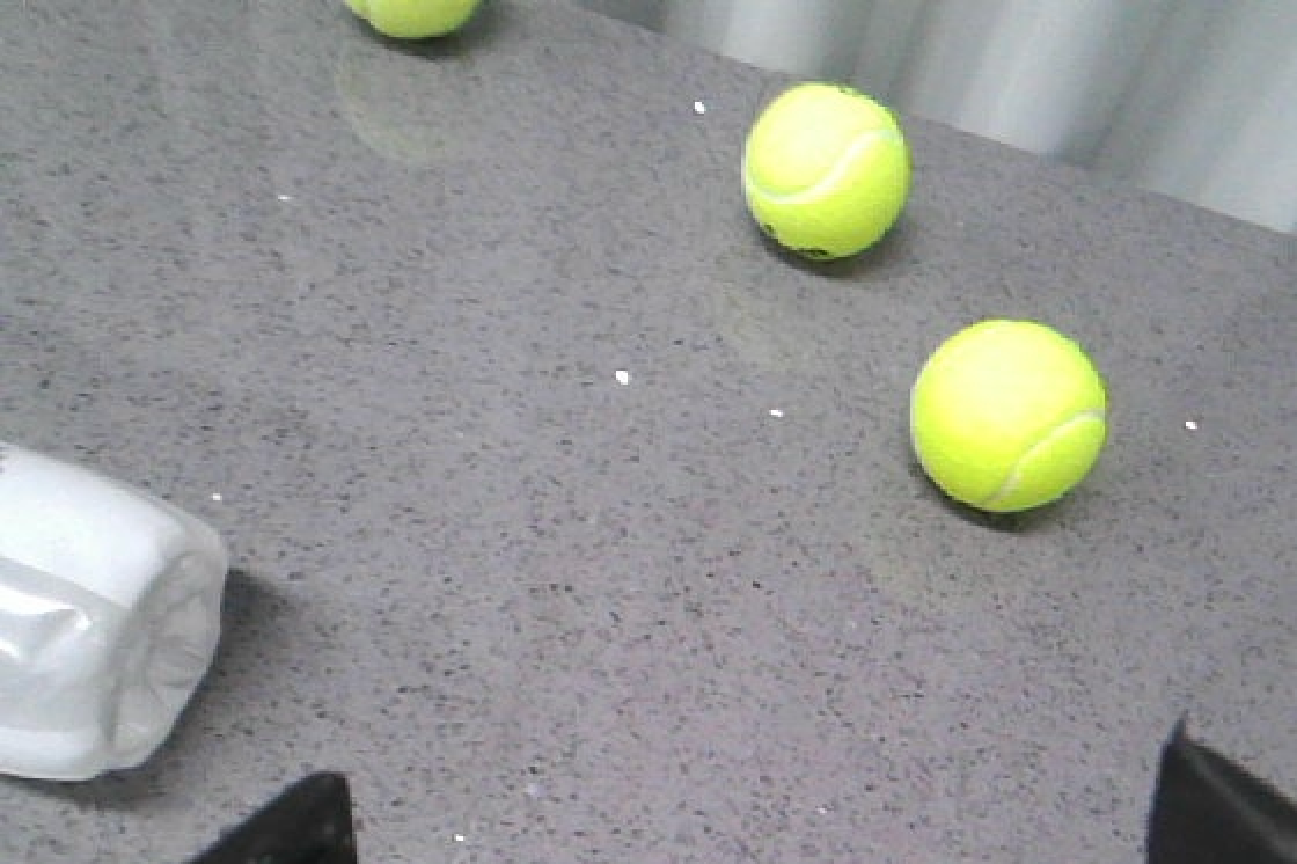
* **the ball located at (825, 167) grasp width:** 2.6 in
